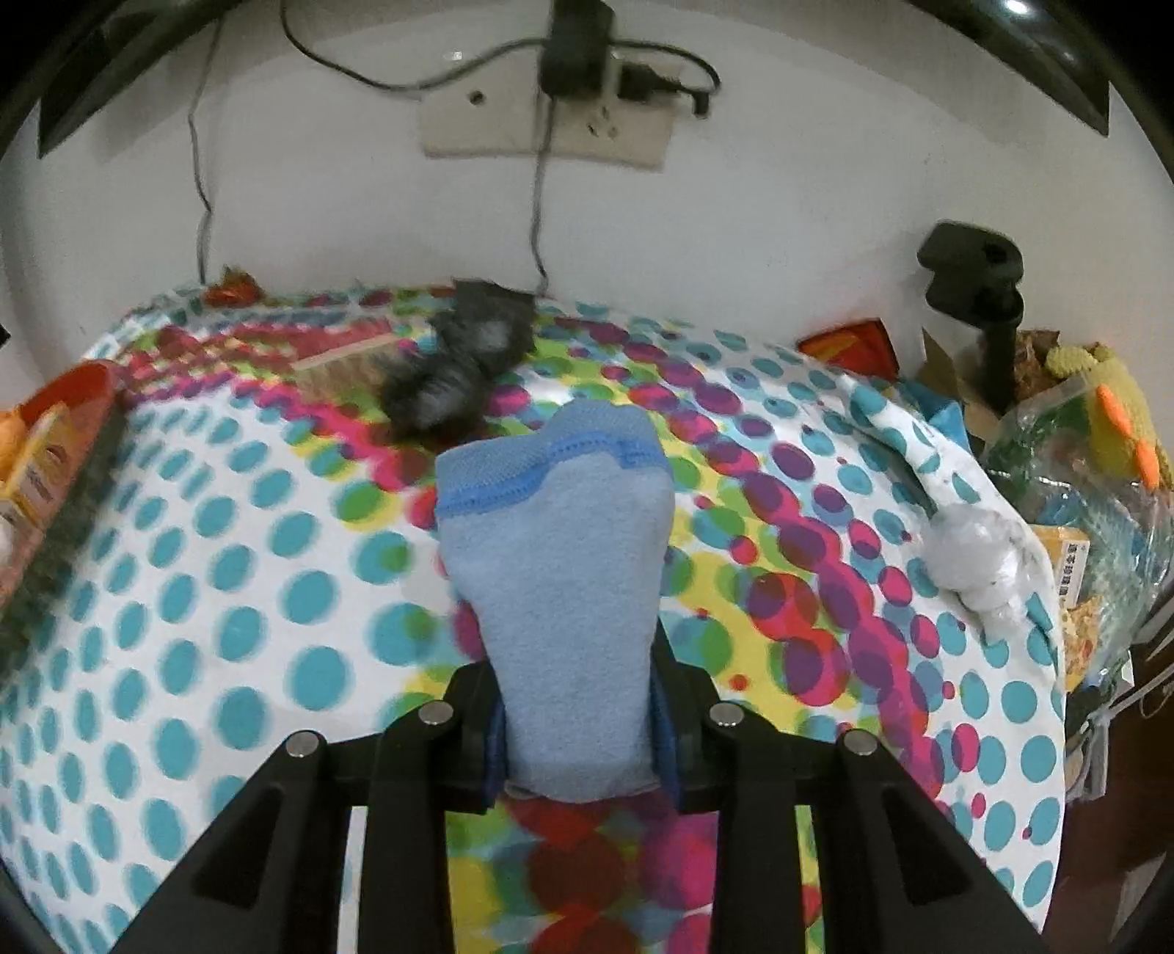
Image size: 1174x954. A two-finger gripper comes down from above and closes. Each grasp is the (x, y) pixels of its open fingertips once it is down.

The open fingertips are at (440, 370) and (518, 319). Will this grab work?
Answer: No

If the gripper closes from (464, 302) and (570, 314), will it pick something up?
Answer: No

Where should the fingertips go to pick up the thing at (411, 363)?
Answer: [[422, 343], [525, 370]]

